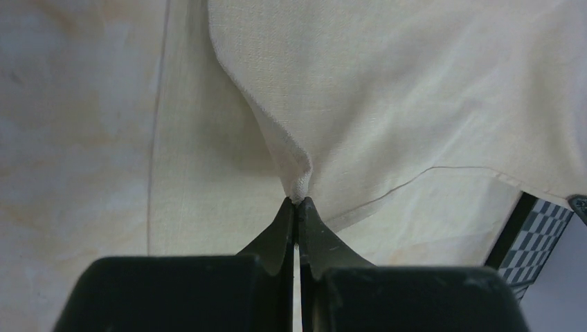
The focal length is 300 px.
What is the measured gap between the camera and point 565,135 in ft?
1.078

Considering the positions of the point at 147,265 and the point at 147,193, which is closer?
the point at 147,265

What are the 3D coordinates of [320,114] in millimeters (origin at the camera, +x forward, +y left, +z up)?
(196, -14, 34)

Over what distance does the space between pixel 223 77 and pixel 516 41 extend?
0.289m

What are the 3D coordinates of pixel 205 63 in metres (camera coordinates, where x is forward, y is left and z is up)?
(0.148, 0.046, 0.051)

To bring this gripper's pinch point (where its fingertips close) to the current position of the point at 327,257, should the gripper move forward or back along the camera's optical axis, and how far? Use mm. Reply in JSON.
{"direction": "back", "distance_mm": 72}

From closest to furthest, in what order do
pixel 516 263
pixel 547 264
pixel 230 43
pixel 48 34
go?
pixel 48 34 → pixel 230 43 → pixel 516 263 → pixel 547 264

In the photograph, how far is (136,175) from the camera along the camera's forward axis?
149mm

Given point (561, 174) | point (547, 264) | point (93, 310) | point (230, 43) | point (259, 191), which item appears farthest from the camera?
point (547, 264)

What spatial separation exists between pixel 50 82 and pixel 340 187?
0.179 m

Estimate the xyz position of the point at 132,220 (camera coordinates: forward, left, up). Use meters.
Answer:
(0.156, 0.087, -0.029)

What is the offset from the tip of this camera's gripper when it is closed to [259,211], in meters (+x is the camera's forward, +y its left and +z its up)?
(0.050, 0.026, -0.011)

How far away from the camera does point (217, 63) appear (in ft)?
0.495

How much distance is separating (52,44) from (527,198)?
585 mm

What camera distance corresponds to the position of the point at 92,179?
0.139 m

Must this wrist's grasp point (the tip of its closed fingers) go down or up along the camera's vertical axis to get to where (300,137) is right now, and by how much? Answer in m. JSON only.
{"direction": "up", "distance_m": 0.038}

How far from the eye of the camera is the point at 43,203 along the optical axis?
0.132 meters

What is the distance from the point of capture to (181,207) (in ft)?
0.552

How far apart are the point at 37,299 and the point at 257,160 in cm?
13.0

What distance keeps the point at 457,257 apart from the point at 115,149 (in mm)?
442

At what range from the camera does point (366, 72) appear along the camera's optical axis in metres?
0.204

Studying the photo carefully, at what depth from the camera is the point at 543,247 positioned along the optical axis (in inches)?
23.80

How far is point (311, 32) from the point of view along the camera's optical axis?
0.173 m

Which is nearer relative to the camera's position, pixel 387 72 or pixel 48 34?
pixel 48 34

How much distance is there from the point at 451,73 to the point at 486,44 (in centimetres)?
4.9

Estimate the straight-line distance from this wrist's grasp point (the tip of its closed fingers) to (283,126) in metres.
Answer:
0.053

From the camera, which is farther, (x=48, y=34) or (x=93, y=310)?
(x=48, y=34)
